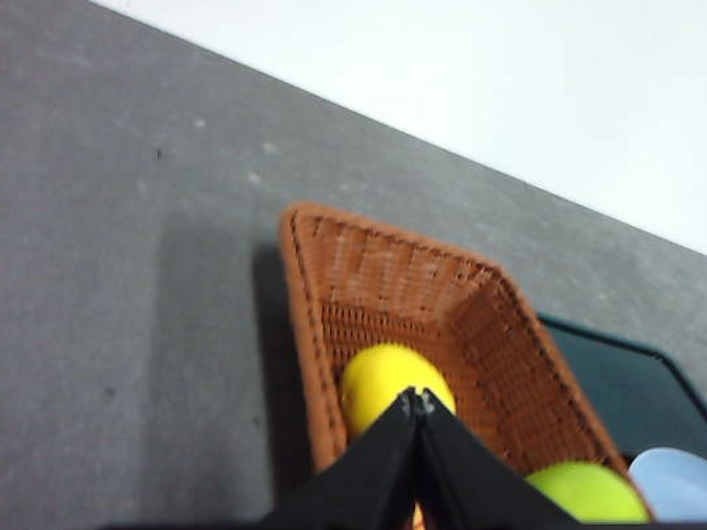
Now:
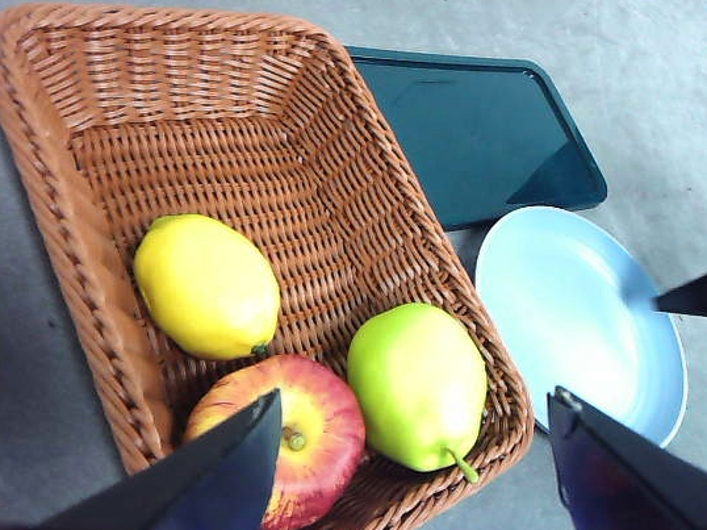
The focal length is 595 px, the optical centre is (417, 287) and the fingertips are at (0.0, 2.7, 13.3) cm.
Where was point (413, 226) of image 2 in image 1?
[569, 413]
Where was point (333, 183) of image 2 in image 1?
[493, 377]
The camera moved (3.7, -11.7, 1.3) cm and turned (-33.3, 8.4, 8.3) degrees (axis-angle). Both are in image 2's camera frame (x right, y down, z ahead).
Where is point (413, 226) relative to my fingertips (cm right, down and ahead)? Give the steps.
Same point in image 1: (569, 413)
Lens distortion: small
With the camera's turn undone = (569, 413) rotated by (33.3, -8.4, -8.3) degrees = (474, 38)
Disparity in y = 38 - 226 = -188 px
Pixels from centre = 38 - 287 = -249 px
Depth = (focal length * move down - pixels from centre * move ahead) / disparity = (595 * (-11.7) - (-249) * 1.3) / (-188) = (-6961.5 - (-323.7)) / (-188) = -6637.8 / (-188) = 35.3 cm
Right of the camera = (x - centre x) * depth / focal length = (413 - 417) * 35.3 / 595 = -0.2 cm
Down from the camera = (y - centre y) * depth / focal length = (226 - 287) * 35.3 / 595 = -3.6 cm
Offset = (right, down, depth) - fingertips = (-0.2, -3.6, 35.3) - (0.0, 2.7, 13.3) = (-0.2, -6.3, 22.0) cm
If I closed now, would that point be between the fingertips? no
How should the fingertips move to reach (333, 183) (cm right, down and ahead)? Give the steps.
Same point in image 1: (493, 377)
Lens distortion: small
With the camera's turn undone = (493, 377) rotated by (33.3, -8.4, -8.3) degrees = (392, 8)
Disparity in y = 8 - 183 = -175 px
Pixels from centre = 8 - 287 = -279 px
Depth = (focal length * move down - pixels from centre * move ahead) / disparity = (595 * (-11.7) - (-279) * 1.3) / (-175) = (-6961.5 - (-362.7)) / (-175) = -6598.8 / (-175) = 37.7 cm
Right of the camera = (x - centre x) * depth / focal length = (333 - 417) * 37.7 / 595 = -5.3 cm
Down from the camera = (y - centre y) * depth / focal length = (183 - 287) * 37.7 / 595 = -6.6 cm
Offset = (right, down, depth) - fingertips = (-5.3, -6.6, 37.7) - (0.0, 2.7, 13.3) = (-5.3, -9.3, 24.4) cm
If I closed now, would that point be between the fingertips? no
